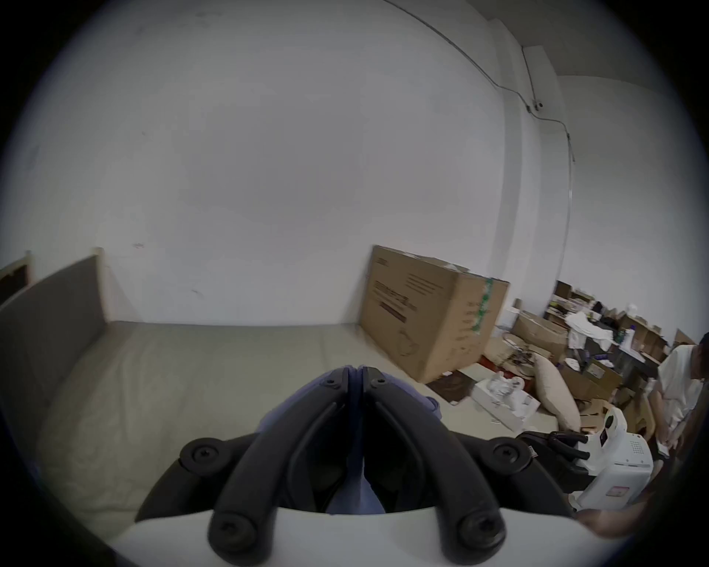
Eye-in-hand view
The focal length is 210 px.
Check whether the point at (534, 305) lies at a greater depth than the point at (417, 220). (yes/no) -> Yes
the camera and the point at (327, 101) less than 47 cm apart? (yes/no) -> No
Guess how far the point at (350, 264) is from the lens. Use cm. Number only. -> 118.2
please estimate depth for the point at (262, 326)
Use cm. Number only. -> 101.6
Please report the distance between the lens and the point at (308, 113). Use cm. Number only. -> 80.8
If you stretched a string from the point at (262, 326) straight to the point at (271, 328), how long would it be, in cm? Number only. -> 4.8
